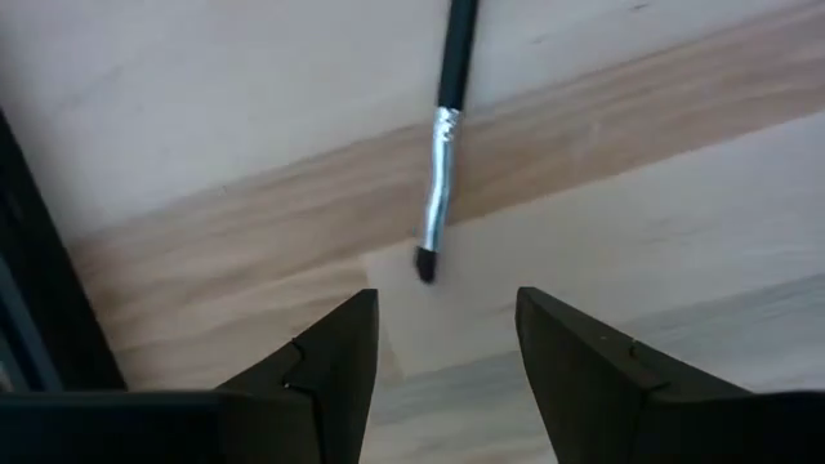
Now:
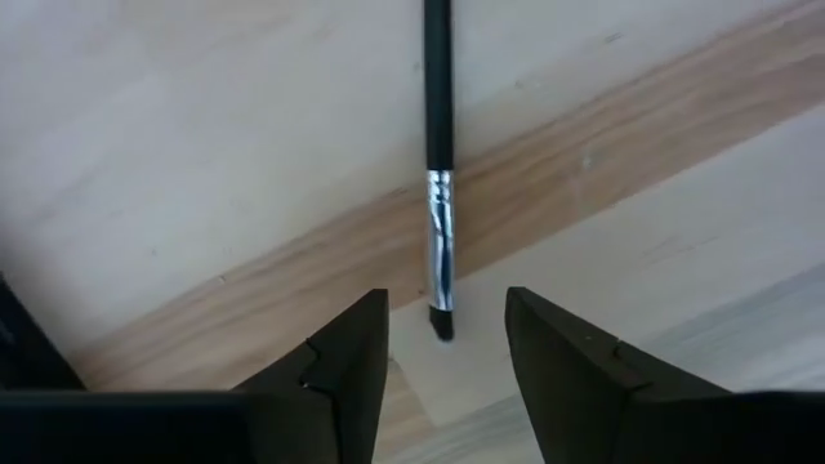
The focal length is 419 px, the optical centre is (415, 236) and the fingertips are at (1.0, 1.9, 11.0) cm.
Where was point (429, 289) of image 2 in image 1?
[419, 229]
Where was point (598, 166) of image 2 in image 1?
[606, 134]
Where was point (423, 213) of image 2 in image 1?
[427, 151]
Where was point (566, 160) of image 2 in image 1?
[575, 122]
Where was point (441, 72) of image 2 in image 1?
[466, 12]
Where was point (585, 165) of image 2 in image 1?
[594, 130]
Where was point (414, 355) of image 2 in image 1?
[394, 294]
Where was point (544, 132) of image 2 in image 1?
[558, 91]
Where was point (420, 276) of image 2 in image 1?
[412, 216]
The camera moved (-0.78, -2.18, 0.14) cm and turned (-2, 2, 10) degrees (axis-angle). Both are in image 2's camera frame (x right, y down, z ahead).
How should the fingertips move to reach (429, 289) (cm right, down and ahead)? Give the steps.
Same point in image 1: (419, 229)
Lens distortion: small
Corrected for the turn = (419, 229) rotated by (2, -2, -10) degrees = (402, 215)
Shift in y = 215 - 289 = -74 px
Pixels from centre = 215 - 236 = -21 px
Depth = (focal length * move down - pixels from centre * move ahead) / shift = (419 * (-2.18) - (-21) * 0.14) / (-74) = (-913.42 - (-2.94)) / (-74) = -910.48 / (-74) = 12.3 cm
Right of the camera = (x - centre x) * depth / focal length = (429 - 415) * 12.3 / 419 = 0.4 cm
Down from the camera = (y - centre y) * depth / focal length = (289 - 236) * 12.3 / 419 = 1.6 cm
Offset = (right, down, depth) - fingertips = (0.4, 1.6, 12.3) - (1.0, 1.9, 11.0) = (-0.6, -0.3, 1.3) cm
Is that point where the fingertips would close? maybe
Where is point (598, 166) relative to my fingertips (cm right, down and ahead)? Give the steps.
Same point in image 1: (606, 134)
Lens distortion: small
Corrected for the turn = (606, 134) rotated by (2, -2, -10) degrees = (569, 90)
Shift in y = 90 - 166 = -76 px
Pixels from centre = 90 - 236 = -146 px
Depth = (focal length * move down - pixels from centre * move ahead) / shift = (419 * (-2.18) - (-146) * 0.14) / (-76) = (-913.42 - (-20.44)) / (-76) = -892.98 / (-76) = 11.7 cm
Right of the camera = (x - centre x) * depth / focal length = (598 - 415) * 11.7 / 419 = 5.1 cm
Down from the camera = (y - centre y) * depth / focal length = (166 - 236) * 11.7 / 419 = -2.0 cm
Offset = (right, down, depth) - fingertips = (5.1, -2.0, 11.7) - (1.0, 1.9, 11.0) = (4.1, -3.9, 0.7) cm
Is that point where the fingertips would close? no
